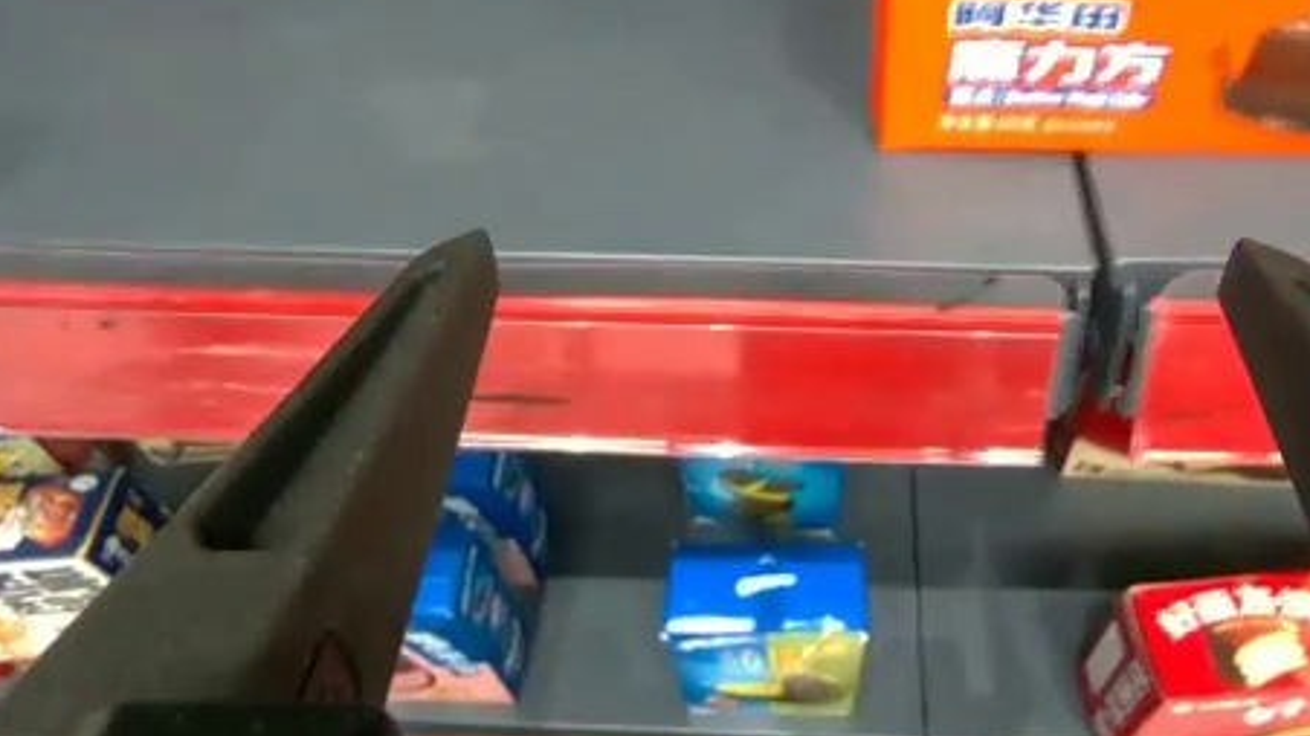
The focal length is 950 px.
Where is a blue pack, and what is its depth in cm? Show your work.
Location: (766, 601)
Edge pixels: (665, 628), (868, 628)
Span in the image = 868 - 665 = 203 px
Real span ≈ 9.9 cm
Depth = focal length · real span / span in the image = 950 · 9.9 / 203 = 46.3 cm
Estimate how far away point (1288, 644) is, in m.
0.47
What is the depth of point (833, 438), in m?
0.23
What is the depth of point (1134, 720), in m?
0.48
